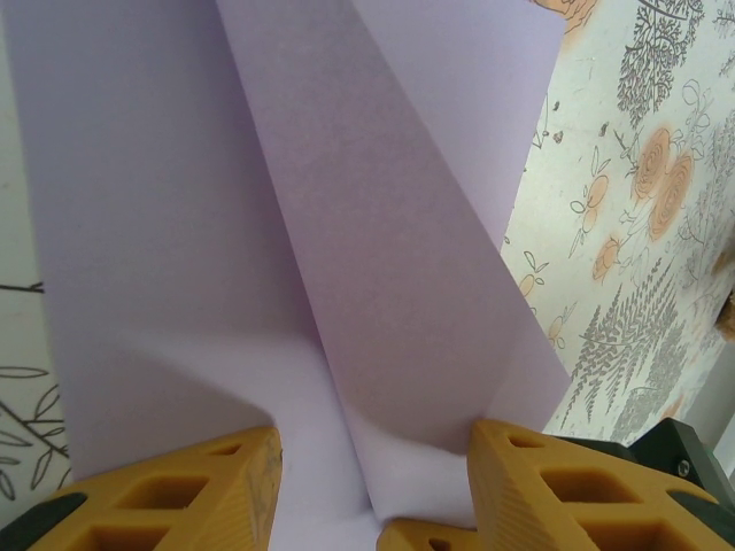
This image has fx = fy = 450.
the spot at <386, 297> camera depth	7.8 cm
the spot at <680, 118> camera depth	17.4 cm
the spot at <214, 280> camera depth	7.1 cm
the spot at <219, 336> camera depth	7.6 cm
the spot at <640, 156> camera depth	16.2 cm
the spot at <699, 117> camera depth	18.8 cm
